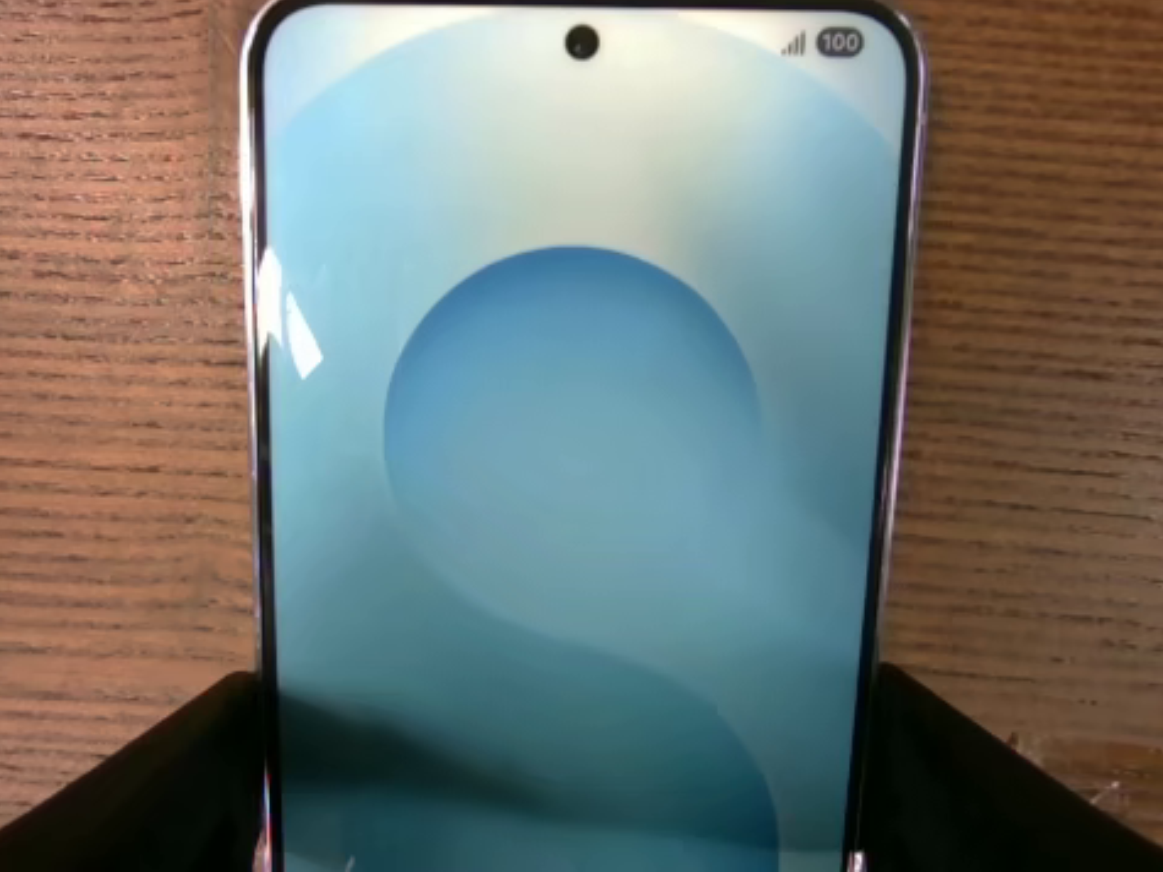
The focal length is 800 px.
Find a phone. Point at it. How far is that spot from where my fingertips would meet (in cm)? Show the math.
Where the fingertips would meet: pixel (555, 713), depth ~ 9.5 cm
Phone: pixel (579, 184), depth ~ 8.0 cm
Forward = object depth - fingertip depth = 8.0 - 9.5 = -1.5 cm
Right of the fingertips ~ 0.3 cm
Down from the fingertips ~ -5.9 cm
Straight-line distance = sqrt(forward**2 + right**2 + down**2) = sqrt((-1.5)**2 + 0.3**2 + (-5.9)**2) = 6.1 cm
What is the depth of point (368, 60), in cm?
7.9
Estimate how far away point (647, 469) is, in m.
0.083
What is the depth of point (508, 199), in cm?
8.0
